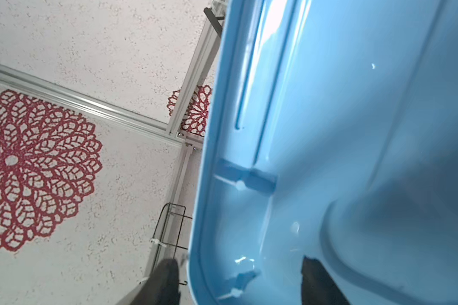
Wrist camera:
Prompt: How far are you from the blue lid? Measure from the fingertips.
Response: 3 in

